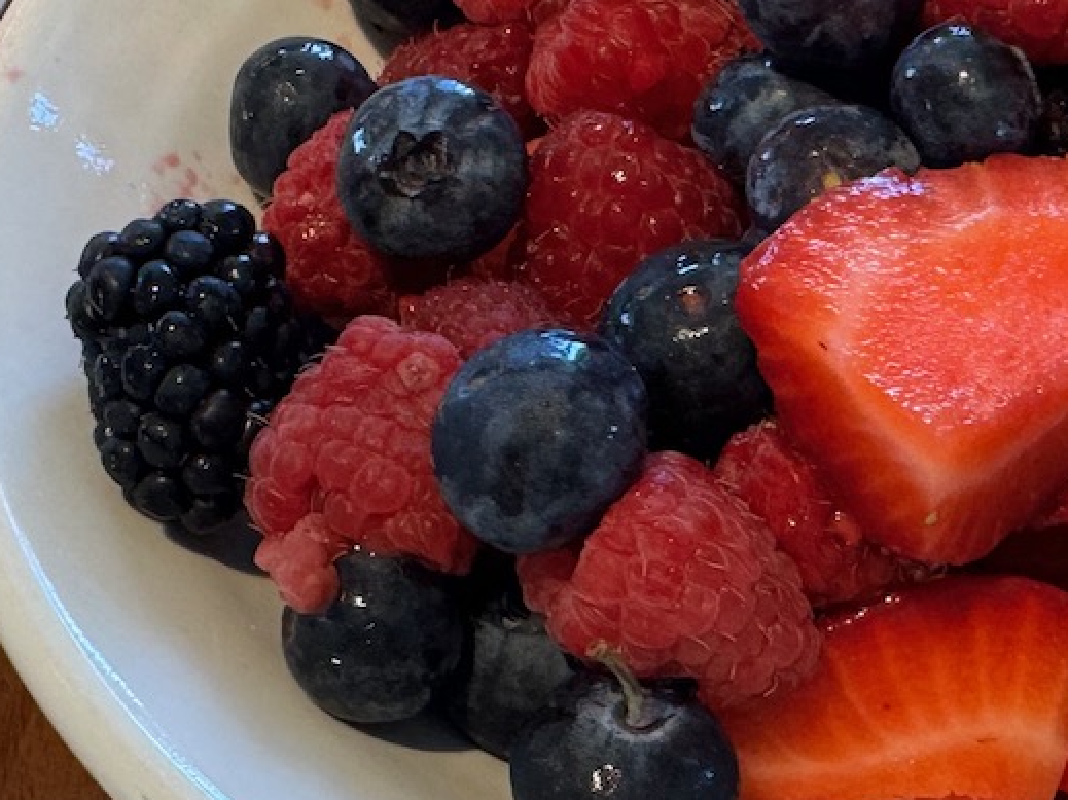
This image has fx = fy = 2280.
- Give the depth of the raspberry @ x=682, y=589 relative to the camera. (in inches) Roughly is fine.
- The depth is 6 inches.
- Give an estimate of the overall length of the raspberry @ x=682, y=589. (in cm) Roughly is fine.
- 2 centimetres, roughly.
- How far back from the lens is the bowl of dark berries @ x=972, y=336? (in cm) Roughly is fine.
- Somewhere near 17 centimetres.
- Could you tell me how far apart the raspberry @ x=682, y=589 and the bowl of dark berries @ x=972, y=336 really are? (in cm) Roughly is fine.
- Roughly 3 centimetres in a straight line.
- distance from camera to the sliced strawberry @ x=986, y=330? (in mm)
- I'd estimate 167 millimetres.
